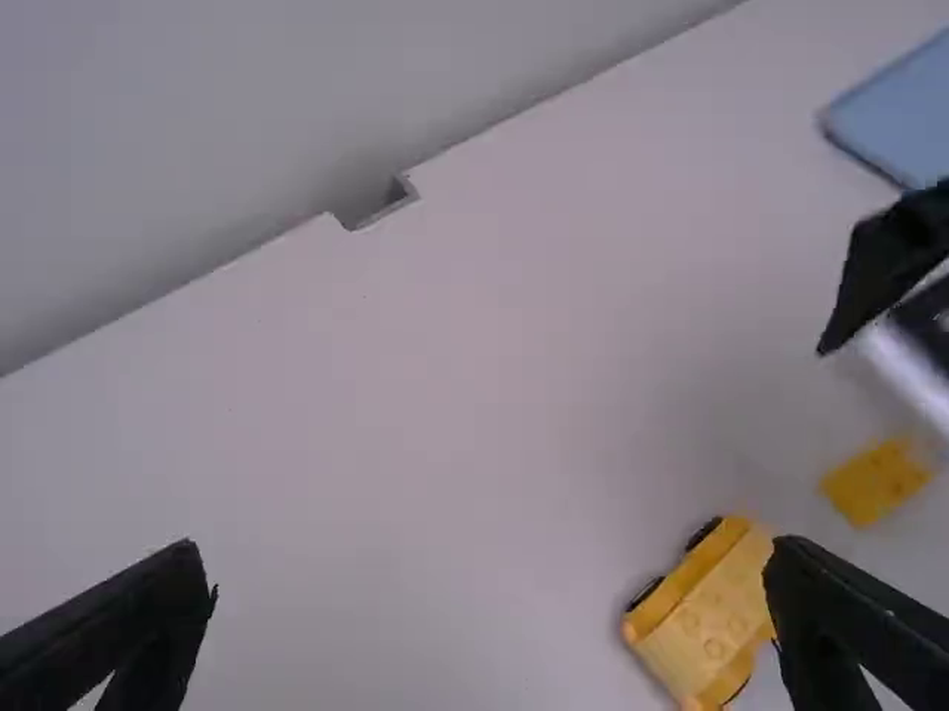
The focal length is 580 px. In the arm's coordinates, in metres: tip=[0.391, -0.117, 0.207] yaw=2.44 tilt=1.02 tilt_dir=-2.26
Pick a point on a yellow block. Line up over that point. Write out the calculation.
Yellow block: at (881, 477)
Where the gripper would land: (501, 676)
Gap right in the image ≈ 0.232 m
Gap up in the image ≈ 0.103 m
Image right, in the arm's axes = (cos(yaw), sin(yaw)) = (cos(2.44), sin(2.44)) = (-0.764, 0.645)
Image up, in the arm's axes = (-sin(yaw), cos(yaw)) = (-0.645, -0.764)
Move = gap right × image right + gap up × image up = 0.232 × (-0.764, 0.645) + 0.103 × (-0.645, -0.764) = (-0.244, 0.071) m
Goal = tip + move = (0.391, -0.117) + (-0.244, 0.071) = (0.147, -0.046) m
Distance to move = √((-0.244)² + 0.071²) = 0.254 m
Lined up before moving (within 0.02 m)? 0.254 ≥ 0.02, so no
